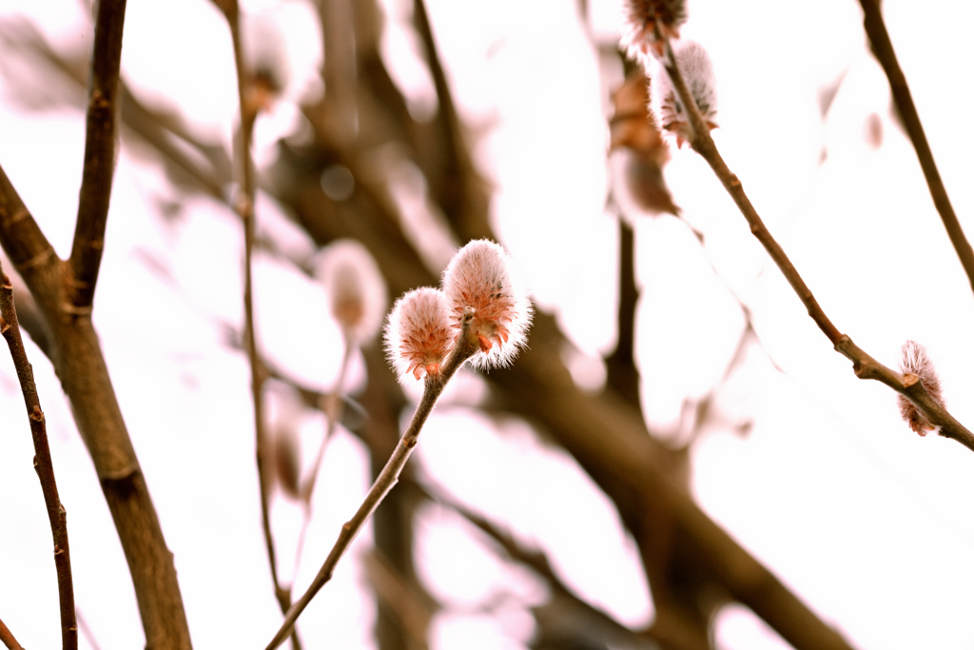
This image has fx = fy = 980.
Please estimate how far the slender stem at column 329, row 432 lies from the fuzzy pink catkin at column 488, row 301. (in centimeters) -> 7.1cm
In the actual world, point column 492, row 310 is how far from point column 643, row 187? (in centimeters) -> 8.3cm
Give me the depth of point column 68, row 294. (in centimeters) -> 16.5cm
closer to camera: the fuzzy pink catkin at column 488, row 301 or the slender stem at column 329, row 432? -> The fuzzy pink catkin
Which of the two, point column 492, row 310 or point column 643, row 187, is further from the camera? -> Point column 643, row 187
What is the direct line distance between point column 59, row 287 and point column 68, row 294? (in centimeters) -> 0.2cm
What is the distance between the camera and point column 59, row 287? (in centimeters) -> 16.4cm
